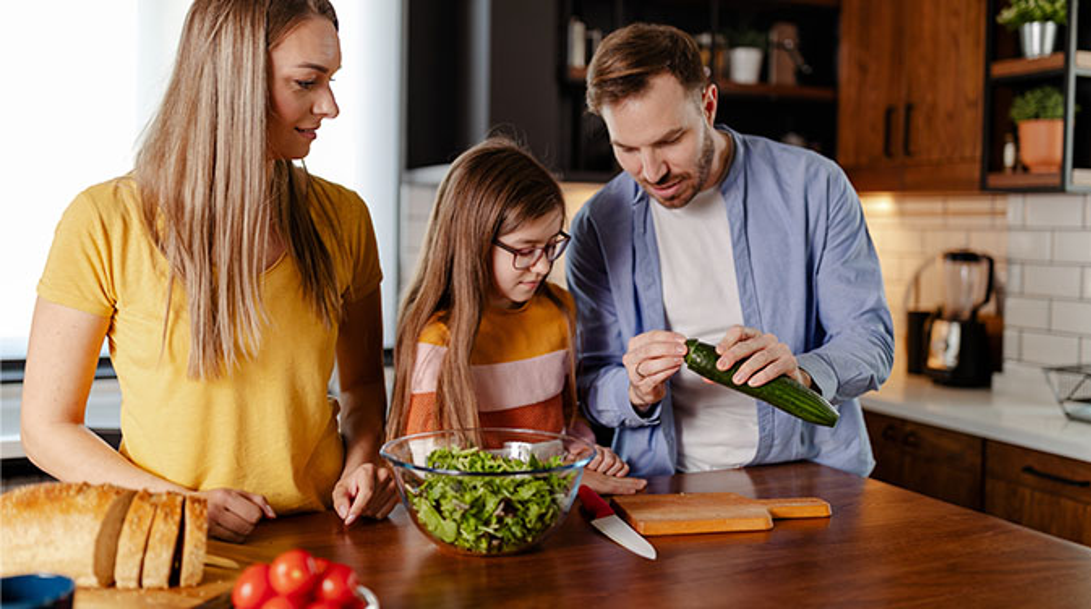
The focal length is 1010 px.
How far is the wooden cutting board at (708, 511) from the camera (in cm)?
161.4
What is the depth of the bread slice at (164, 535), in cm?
123.9
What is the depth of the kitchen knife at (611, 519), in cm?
155.4
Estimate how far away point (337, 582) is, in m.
1.131
